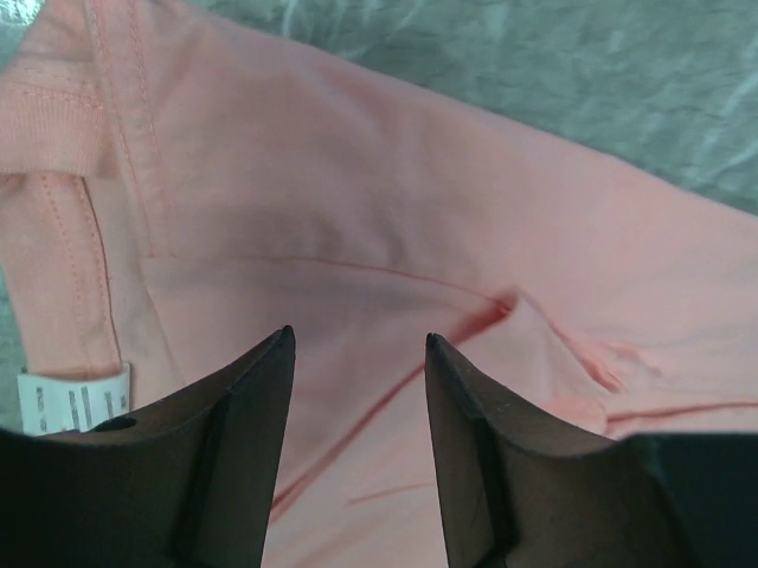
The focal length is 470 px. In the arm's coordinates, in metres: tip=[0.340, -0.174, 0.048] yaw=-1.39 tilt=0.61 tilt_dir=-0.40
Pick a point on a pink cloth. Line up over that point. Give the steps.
Pink cloth: at (217, 184)
Where the gripper would land: (332, 303)
Error right in the image ≈ -0.037 m
Error up in the image ≈ 0.048 m
Image right, in the arm's axes = (cos(yaw), sin(yaw)) = (cos(-1.39), sin(-1.39)) = (0.180, -0.984)
Image up, in the arm's axes = (-sin(yaw), cos(yaw)) = (0.984, 0.180)
Move = error right * image right + error up * image up = -0.037 * (0.180, -0.984) + 0.048 * (0.984, 0.180) = (0.041, 0.045) m
Goal = tip + move = (0.340, -0.174) + (0.041, 0.045) = (0.381, -0.129) m
Length of the move = sqrt(0.041^2 + 0.045^2) = 0.061 m
Lined up before the move (within 0.02 m)? 0.061 >= 0.02, so no
